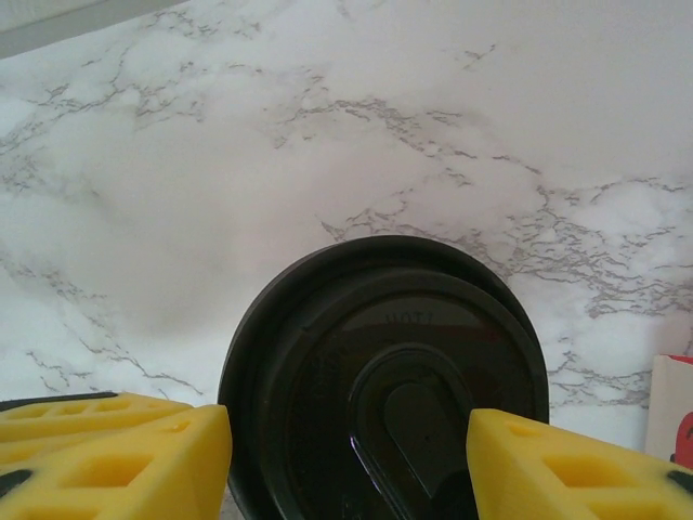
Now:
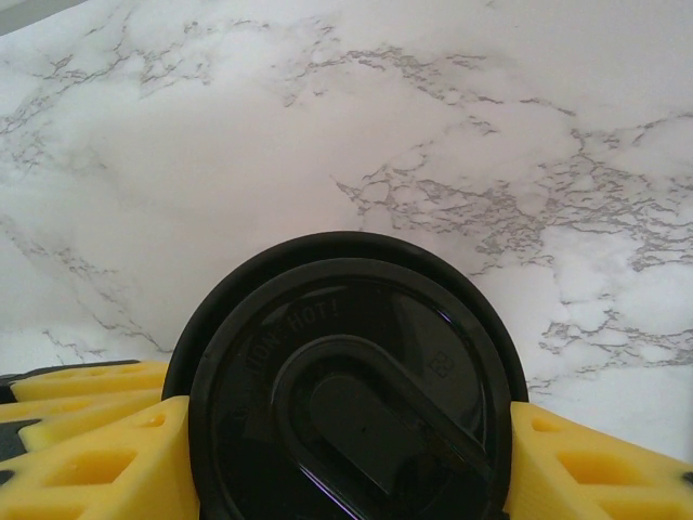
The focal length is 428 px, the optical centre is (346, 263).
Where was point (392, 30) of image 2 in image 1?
[377, 84]
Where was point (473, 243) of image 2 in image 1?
hidden
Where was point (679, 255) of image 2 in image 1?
[629, 304]
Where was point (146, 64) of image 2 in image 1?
[142, 98]
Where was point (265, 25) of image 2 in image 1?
[258, 70]
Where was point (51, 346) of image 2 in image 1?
[35, 367]
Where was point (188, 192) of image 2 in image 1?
[179, 223]
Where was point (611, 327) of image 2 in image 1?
[569, 368]
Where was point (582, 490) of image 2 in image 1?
on the gripper
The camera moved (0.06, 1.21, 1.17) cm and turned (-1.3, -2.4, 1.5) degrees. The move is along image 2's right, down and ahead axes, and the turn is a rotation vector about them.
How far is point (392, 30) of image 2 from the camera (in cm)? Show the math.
In image 1: (377, 84)
Lens distortion: small
With the camera's turn undone = (377, 84) rotated by (1.3, 2.4, -1.5) degrees = (391, 71)
Shift in y = 71 − 30 = 41 px
Pixels from centre = 71 − 263 = -192 px
Depth = (focal length × move down − pixels from centre × move ahead) / shift = (428 × 1.21 − (-192) × 1.17) / 41 = (517.88 − (-224.64)) / 41 = 742.52 / 41 = 18.1 cm
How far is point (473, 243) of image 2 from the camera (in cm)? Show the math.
In image 1: hidden, so can't triangulate
Depth by eye ≈ 16.6 cm
